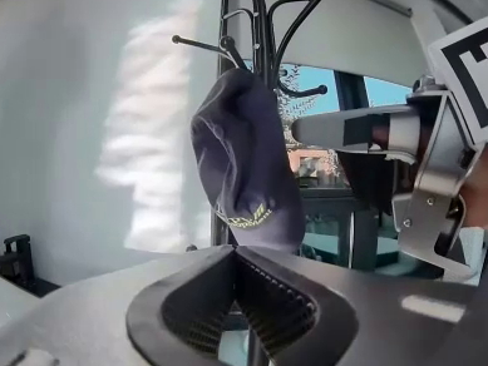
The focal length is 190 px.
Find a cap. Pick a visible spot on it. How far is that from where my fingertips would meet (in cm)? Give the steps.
Where the fingertips would meet: pixel (241, 244), depth ≈ 11.0 cm
Cap: pixel (250, 187), depth ≈ 20.9 cm
Forward = object depth - fingertip depth = 20.9 - 11.0 = 9.9 cm
Right of the fingertips ≈ 1.7 cm
Down from the fingertips ≈ -2.0 cm
Total distance = sqrt(forward^2 + right^2 + down^2) = sqrt(9.9^2 + 1.7^2 + (-2.0)^2) = 10.2 cm
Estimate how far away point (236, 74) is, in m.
0.23
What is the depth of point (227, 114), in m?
0.20
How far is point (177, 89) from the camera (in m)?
0.58
